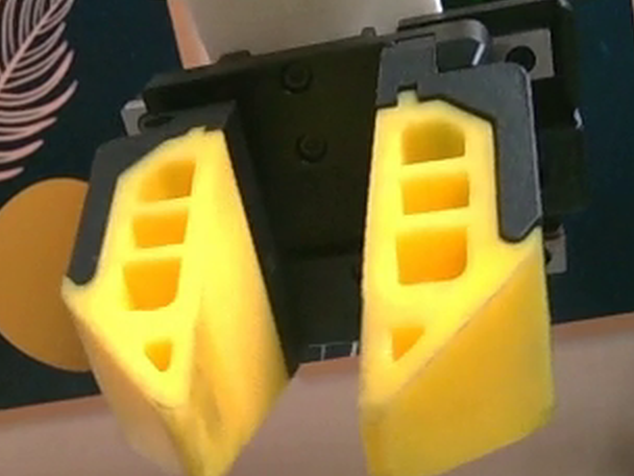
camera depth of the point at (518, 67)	14.7 cm
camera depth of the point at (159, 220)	14.1 cm
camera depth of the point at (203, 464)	11.7 cm
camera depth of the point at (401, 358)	11.2 cm
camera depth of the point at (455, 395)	11.4 cm
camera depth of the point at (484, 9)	17.1 cm
